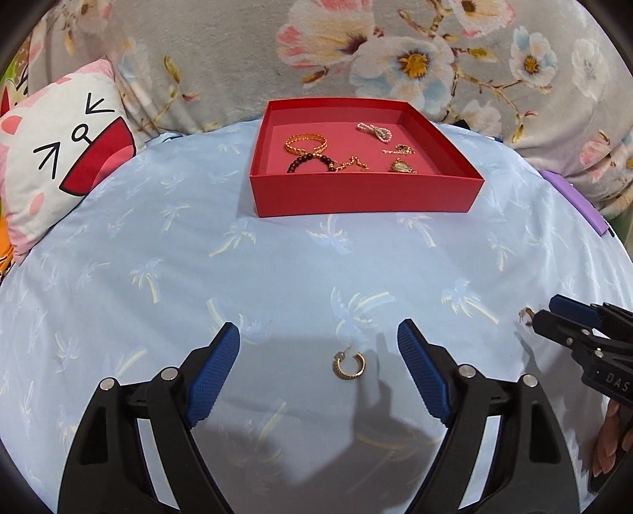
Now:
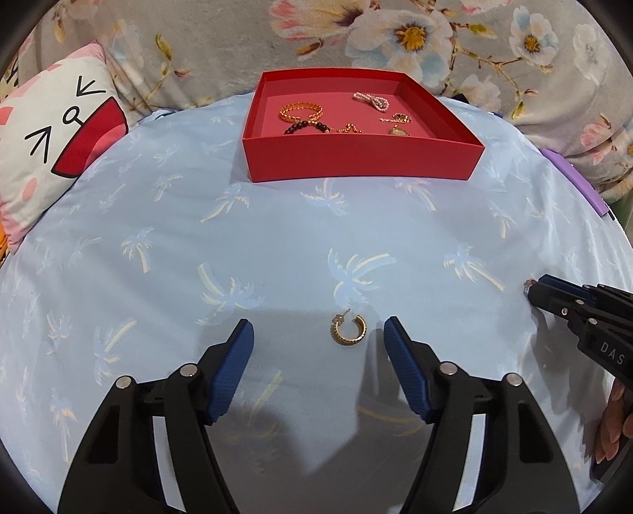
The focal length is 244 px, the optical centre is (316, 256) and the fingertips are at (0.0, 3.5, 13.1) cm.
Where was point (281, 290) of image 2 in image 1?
[287, 326]
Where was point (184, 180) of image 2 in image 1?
[192, 210]
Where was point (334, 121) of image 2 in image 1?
[338, 153]
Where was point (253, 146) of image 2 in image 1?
[259, 183]
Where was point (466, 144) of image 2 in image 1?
[467, 178]
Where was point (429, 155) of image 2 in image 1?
[431, 191]
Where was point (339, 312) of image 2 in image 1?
[341, 349]
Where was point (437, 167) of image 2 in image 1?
[438, 201]
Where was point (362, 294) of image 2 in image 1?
[362, 332]
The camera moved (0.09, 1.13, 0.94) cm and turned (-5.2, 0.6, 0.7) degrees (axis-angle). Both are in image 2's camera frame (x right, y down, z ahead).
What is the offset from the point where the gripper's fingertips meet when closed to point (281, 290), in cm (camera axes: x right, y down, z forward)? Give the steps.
In image 1: (287, 326)
Lens distortion: too large to triangulate
Depth ≈ 14.3 cm
Right of the camera = (x - centre x) × depth / focal length = (281 - 316) × 14.3 / 244 = -2.1 cm
Down from the camera = (y - centre y) × depth / focal length = (290 - 256) × 14.3 / 244 = 2.0 cm
From the fingertips = (right, down, depth) - fingertips = (-2.1, 2.0, 14.3) - (0.0, 3.5, 13.1) = (-2.1, -1.5, 1.2) cm
If I closed now, would that point be between the fingertips? no
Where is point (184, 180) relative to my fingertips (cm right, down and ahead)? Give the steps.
In image 1: (192, 210)
Lens distortion: too large to triangulate
Depth ≈ 22.3 cm
Right of the camera ≈ -14.1 cm
Down from the camera ≈ -8.1 cm
From the fingertips = (right, down, depth) - fingertips = (-14.1, -8.1, 22.3) - (0.0, 3.5, 13.1) = (-14.1, -11.6, 9.2) cm
If I closed now, would that point be between the fingertips? no
